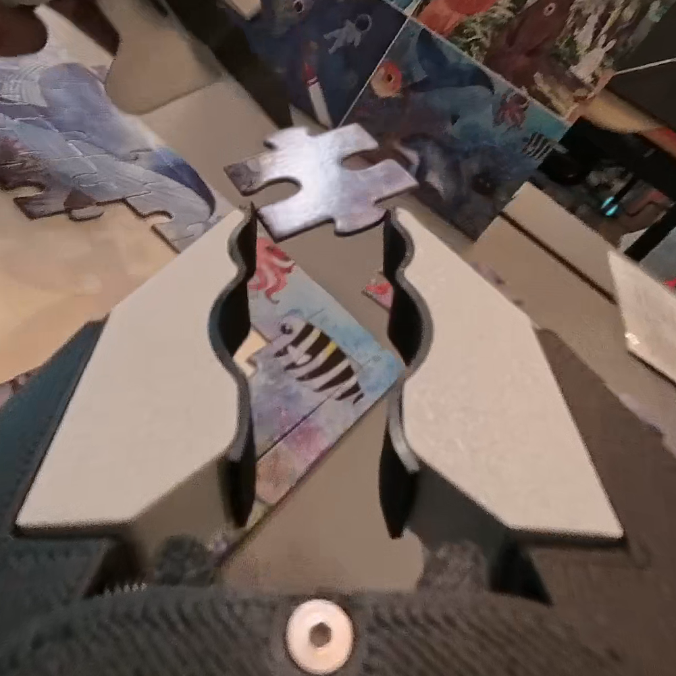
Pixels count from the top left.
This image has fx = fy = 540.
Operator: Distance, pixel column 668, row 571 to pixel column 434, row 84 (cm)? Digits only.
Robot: 41.5
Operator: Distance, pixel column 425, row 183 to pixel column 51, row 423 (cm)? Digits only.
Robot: 40.3
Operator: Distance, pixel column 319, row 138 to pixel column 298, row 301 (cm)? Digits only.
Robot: 12.0
